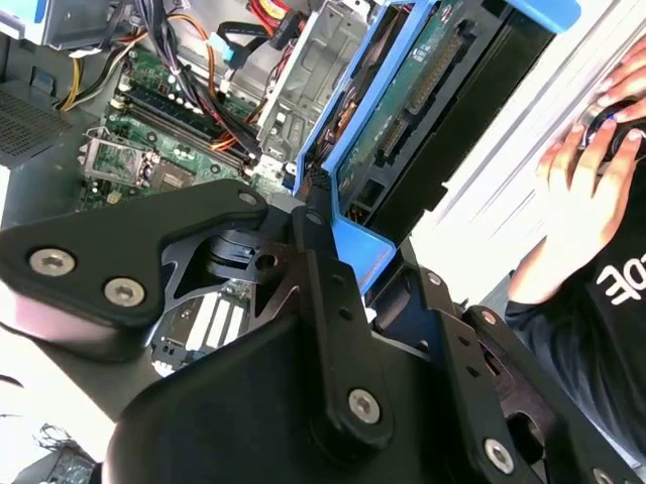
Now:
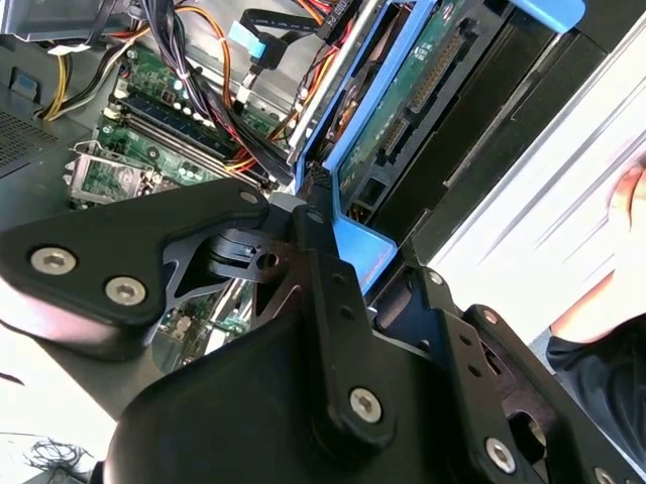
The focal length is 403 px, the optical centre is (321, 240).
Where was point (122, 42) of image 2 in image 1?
[125, 45]
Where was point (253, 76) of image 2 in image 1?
[232, 70]
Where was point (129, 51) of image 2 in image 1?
[130, 52]
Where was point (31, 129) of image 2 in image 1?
[51, 118]
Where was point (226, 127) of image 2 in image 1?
[212, 113]
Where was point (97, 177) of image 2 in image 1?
[105, 159]
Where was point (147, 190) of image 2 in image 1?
[148, 168]
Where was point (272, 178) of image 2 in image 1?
[251, 156]
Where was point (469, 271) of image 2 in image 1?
[426, 236]
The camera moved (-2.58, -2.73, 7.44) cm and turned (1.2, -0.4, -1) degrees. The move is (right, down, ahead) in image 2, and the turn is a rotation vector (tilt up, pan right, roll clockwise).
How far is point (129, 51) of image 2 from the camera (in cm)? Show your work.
In image 1: (130, 52)
Lens distortion: small
Corrected for the turn = (130, 52) rotated by (-1.2, 0.4, 1) degrees = (138, 60)
Disparity in x = 138 - 129 = 9 px, too small to triangulate
Depth by eye ≈ 32.4 cm
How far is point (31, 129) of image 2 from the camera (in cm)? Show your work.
In image 1: (51, 118)
Lens distortion: small
Corrected for the turn = (51, 118) rotated by (-1.2, 0.4, 1) degrees = (59, 123)
Disparity in x = 59 - 31 = 28 px
Pixels from centre = 59 - 321 = -262 px
Depth = (focal length * move right - pixels from centre * move ahead) / disparity = (403 * (-2.58) - (-262) * 7.44) / 28 = (-1039.74 - (-1949.28)) / 28 = 909.54 / 28 = 32.5 cm
